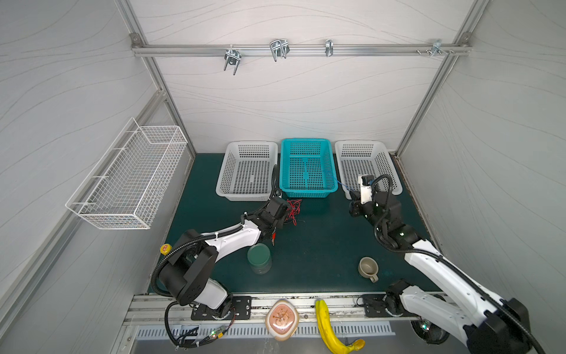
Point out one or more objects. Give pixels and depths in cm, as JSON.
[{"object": "yellow banana", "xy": [323, 320], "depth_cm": 67.9}, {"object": "green cylindrical container", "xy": [259, 260], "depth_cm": 75.2}, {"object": "beige ceramic mug", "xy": [368, 267], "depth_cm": 84.1}, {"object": "pink round toy dish", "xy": [282, 320], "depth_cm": 70.4}]
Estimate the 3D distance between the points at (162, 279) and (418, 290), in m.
0.677
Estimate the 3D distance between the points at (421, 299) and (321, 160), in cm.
77.4
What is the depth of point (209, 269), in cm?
44.8
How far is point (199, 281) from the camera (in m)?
0.440
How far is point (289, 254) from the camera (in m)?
0.880
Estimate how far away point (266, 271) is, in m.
0.815
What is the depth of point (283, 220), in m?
0.821
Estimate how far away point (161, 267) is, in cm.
45.5
